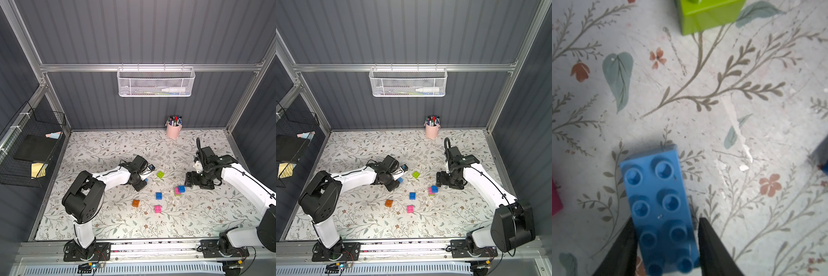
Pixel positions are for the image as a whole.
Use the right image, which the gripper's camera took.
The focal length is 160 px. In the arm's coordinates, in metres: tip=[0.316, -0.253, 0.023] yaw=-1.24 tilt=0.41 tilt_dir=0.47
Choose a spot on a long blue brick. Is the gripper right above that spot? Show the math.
Long blue brick: at (655, 191)
Going straight down, the gripper lands at: (671, 226)
Error right in the picture: about -0.007 m
Error up in the picture: about 0.026 m
Picture right, in the arm's axes = (cos(yaw), sin(yaw)) = (cos(-1.24), sin(-1.24)) = (0.325, -0.946)
Picture up, in the arm's axes = (-sin(yaw), cos(yaw)) = (0.946, 0.325)
Move = error right * picture right + error up * picture up = -0.007 * (0.325, -0.946) + 0.026 * (0.946, 0.325) = (0.022, 0.015) m
Target = tip + move = (0.316, -0.253) + (0.022, 0.015) = (0.338, -0.238) m
Length of the move = sqrt(0.022^2 + 0.015^2) = 0.027 m
Lined up (within 0.02 m)? 0.027 >= 0.02, so no
